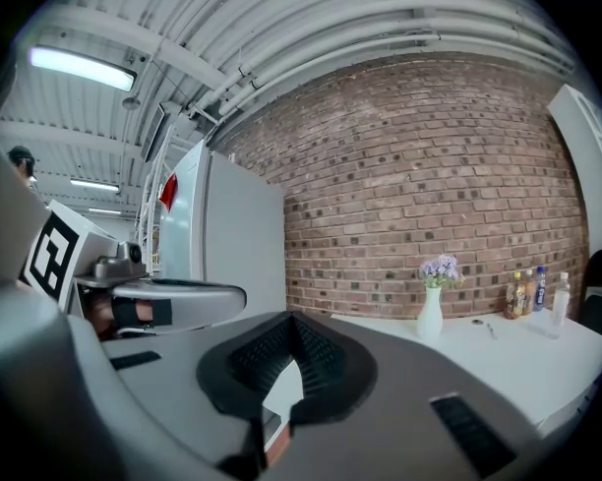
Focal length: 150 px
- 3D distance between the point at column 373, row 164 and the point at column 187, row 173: 34.2 inches
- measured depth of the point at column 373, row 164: 28.0 inches
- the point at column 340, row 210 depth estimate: 31.2 inches
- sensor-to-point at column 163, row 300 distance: 2.8 inches
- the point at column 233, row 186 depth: 22.5 inches
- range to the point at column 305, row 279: 34.5 inches
